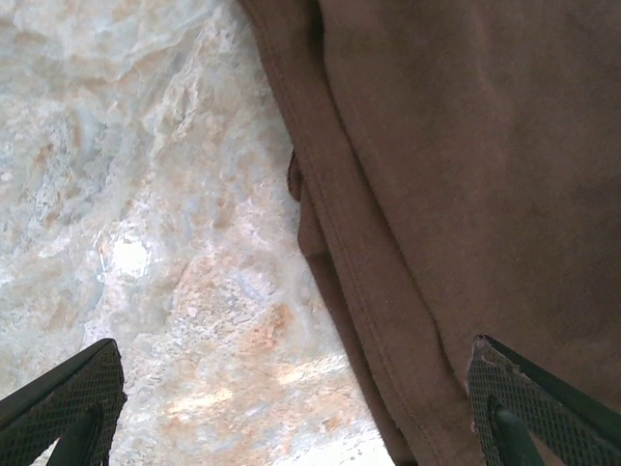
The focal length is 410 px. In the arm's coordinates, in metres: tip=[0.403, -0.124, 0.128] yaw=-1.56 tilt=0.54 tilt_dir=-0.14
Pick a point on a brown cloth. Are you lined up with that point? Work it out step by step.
Brown cloth: at (449, 97)
Spot straight below the gripper: (274, 299)
Offset right in the picture ≈ 0.083 m
Offset up in the picture ≈ 0.098 m
Picture right, in the arm's axes = (cos(yaw), sin(yaw)) = (cos(-1.56), sin(-1.56)) = (0.011, -1.000)
Picture up, in the arm's axes = (-sin(yaw), cos(yaw)) = (1.000, 0.011)
Move = offset right * picture right + offset up * picture up = 0.083 * (0.011, -1.000) + 0.098 * (1.000, 0.011) = (0.099, -0.082) m
Goal = tip + move = (0.403, -0.124) + (0.099, -0.082) = (0.502, -0.206) m
Length of the move = sqrt(0.099^2 + (-0.082)^2) = 0.129 m
Lined up (within 0.02 m)? 0.129 >= 0.02, so no
